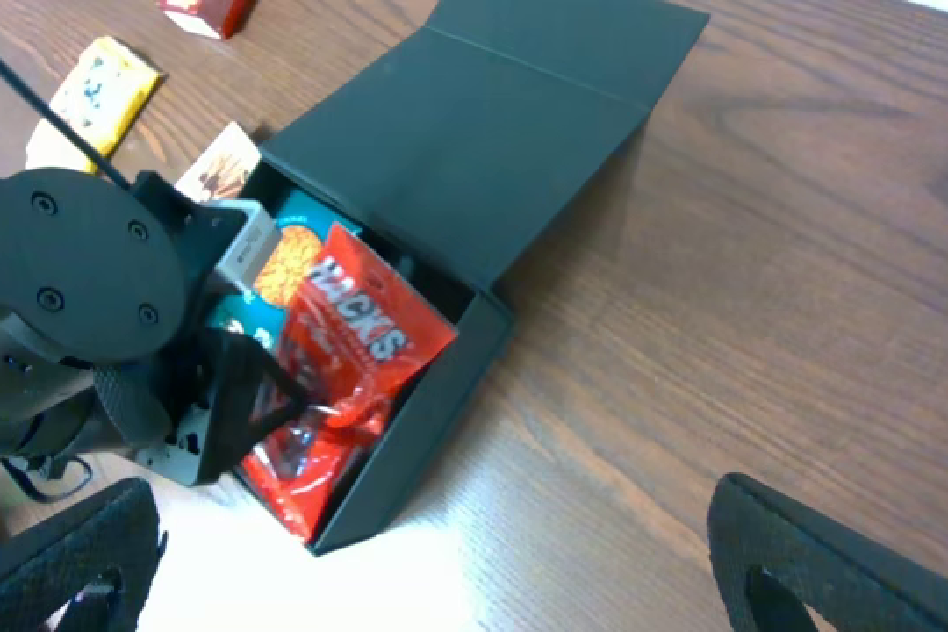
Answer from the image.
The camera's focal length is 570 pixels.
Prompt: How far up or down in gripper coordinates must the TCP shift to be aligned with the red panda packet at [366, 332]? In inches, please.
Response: You'd move 2.9 in down.

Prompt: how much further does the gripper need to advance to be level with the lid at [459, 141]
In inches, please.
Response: Approx. 12.7 in.

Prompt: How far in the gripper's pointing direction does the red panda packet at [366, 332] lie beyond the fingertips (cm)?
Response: 21.8 cm along the approach axis.

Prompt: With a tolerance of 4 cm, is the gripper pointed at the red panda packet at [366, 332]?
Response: Nope

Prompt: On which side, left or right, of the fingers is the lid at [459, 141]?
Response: Pretty sure it's right.

